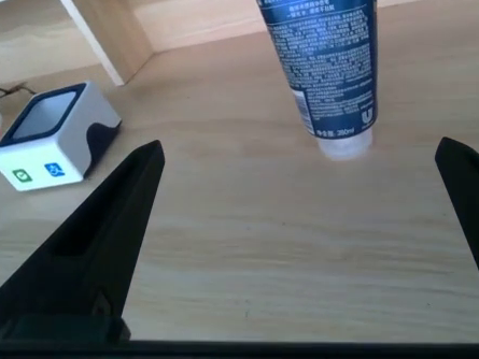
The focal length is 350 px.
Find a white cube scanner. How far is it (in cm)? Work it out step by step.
Pixel: (58, 138)
Edges: (19, 190), (97, 88)
Size in the image = √((97 − 19)² + (190 − 88)²) = 128 px
Real size ≈ 14.1 cm
Depth = focal length × real size / size in the image = 350 × 14.1 / 128 = 38.6 cm
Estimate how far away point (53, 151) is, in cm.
35.1
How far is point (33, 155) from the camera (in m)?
0.356
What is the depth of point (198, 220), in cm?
28.9
